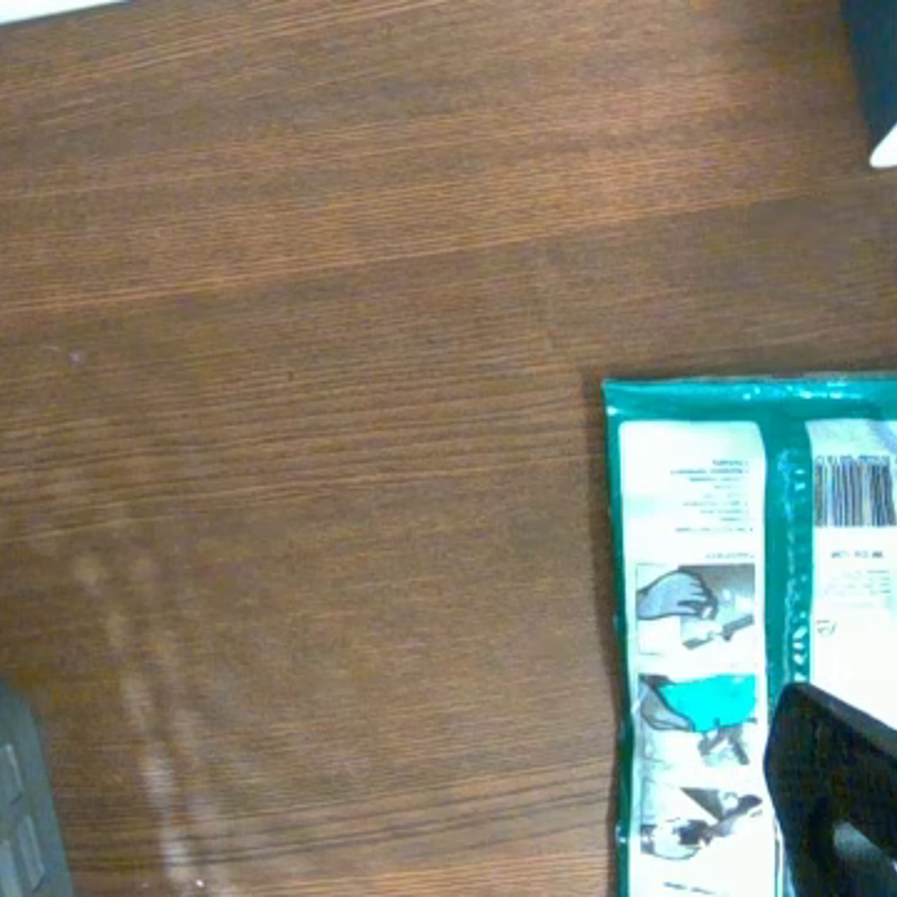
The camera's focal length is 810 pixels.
Q1. to reach the barcode at (850, 477) do the jaws go right?
A1. Yes.

Q2. how much further does the gripper need to advance to be level with the barcode at (850, 477)
In mm, please. No need to be exact. Digits only.
A2. 237

